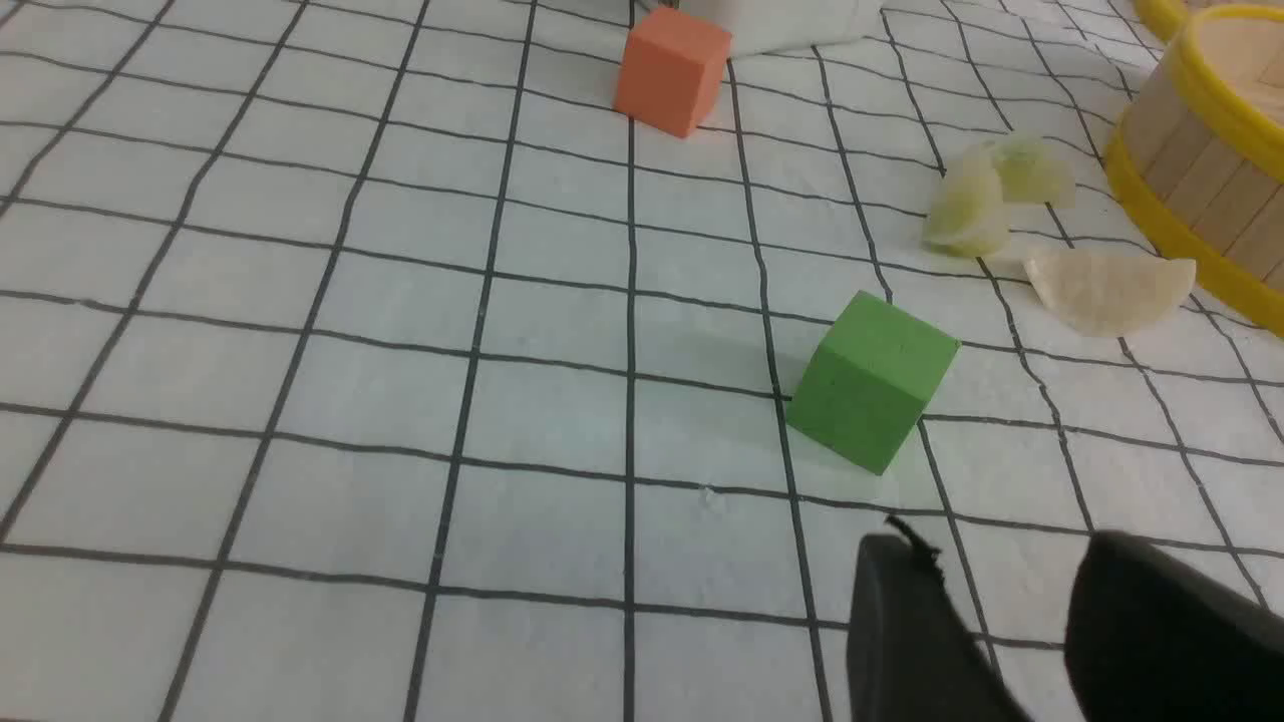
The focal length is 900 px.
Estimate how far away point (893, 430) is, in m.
0.263
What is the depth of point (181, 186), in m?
0.303
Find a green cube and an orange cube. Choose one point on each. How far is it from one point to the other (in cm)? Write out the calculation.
Green cube: at (871, 380), depth ~ 25.8 cm
Orange cube: at (673, 69), depth ~ 37.2 cm
Gap across the image ~ 13.7 cm
Depth gap = 37.2 - 25.8 = 11.4 cm
Total distance = sqrt(gap across the image**2 + depth gap**2) = sqrt(13.7**2 + 11.4**2) = 17.8 cm
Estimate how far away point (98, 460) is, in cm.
22.6
